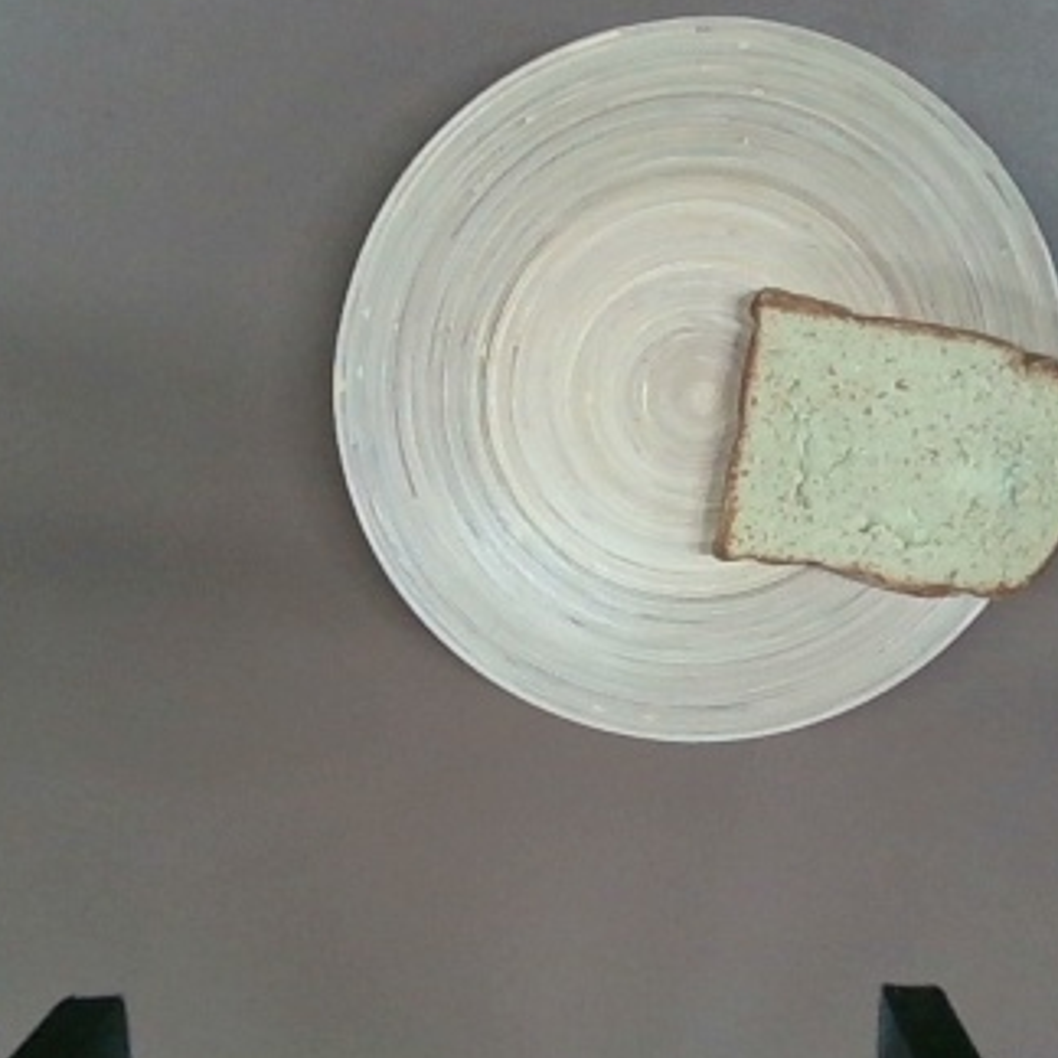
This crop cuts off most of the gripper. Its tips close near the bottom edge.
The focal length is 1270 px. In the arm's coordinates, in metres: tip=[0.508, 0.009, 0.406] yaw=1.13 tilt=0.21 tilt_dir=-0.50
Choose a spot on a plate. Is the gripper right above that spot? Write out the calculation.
Plate: at (546, 393)
Where the gripper would land: (577, 403)
Gap right in the picture ≈ -0.013 m
Gap up in the picture ≈ 0.005 m
Picture right, in the arm's axes = (cos(yaw), sin(yaw)) = (cos(1.13), sin(1.13)) = (0.427, 0.904)
Picture up, in the arm's axes = (-sin(yaw), cos(yaw)) = (-0.904, 0.427)
Move = gap right * picture right + gap up * picture up = -0.013 * (0.427, 0.904) + 0.005 * (-0.904, 0.427) = (-0.010, -0.010) m
New position = tip + move = (0.508, 0.009) + (-0.010, -0.010) = (0.498, -0.001) m
Length of the move = sqrt((-0.010)^2 + (-0.010)^2) = 0.014 m
Lined up (within 0.02 m)? 0.014 < 0.02, so yes
